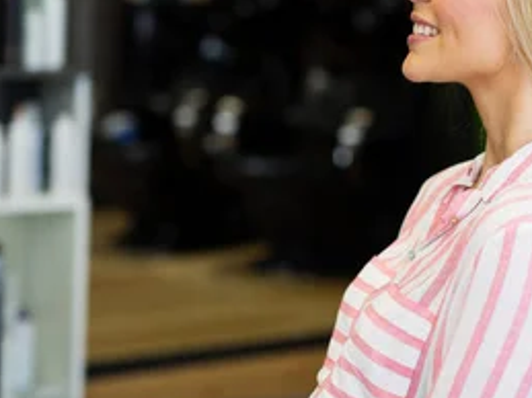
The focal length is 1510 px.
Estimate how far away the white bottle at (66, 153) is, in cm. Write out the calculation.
Edge pixels: (65, 112), (64, 194)
Real size ≈ 19.0 cm
Size in pixels = √((65 - 64)² + (194 - 112)²) = 82 px
Depth = focal length · real size / size in pixels = 1510 · 19.0 / 82 = 349.9 cm
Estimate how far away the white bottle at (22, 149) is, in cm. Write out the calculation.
Edge pixels: (24, 103), (24, 196)
Real size ≈ 21.0 cm
Size in pixels = 196 - 103 = 93 px
Depth = focal length · real size / size in pixels = 1510 · 21.0 / 93 = 341.0 cm
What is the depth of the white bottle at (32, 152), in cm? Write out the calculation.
Edge pixels: (29, 101), (29, 194)
Real size ≈ 21.3 cm
Size in pixels = 194 - 101 = 93 px
Depth = focal length · real size / size in pixels = 1510 · 21.3 / 93 = 345.8 cm
